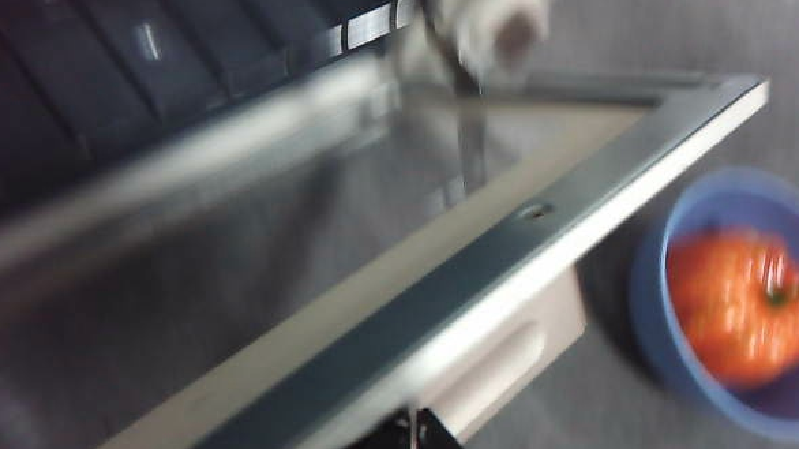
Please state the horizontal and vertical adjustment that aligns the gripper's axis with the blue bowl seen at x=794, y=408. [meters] 0.197 to the right, 0.103 down
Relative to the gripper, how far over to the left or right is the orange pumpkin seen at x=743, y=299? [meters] 0.164 to the right
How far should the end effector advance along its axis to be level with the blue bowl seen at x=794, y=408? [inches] 6.4
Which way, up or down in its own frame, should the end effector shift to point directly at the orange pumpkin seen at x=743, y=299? down
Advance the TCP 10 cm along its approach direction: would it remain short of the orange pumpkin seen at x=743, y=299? Yes
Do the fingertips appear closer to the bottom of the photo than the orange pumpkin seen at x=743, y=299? Yes
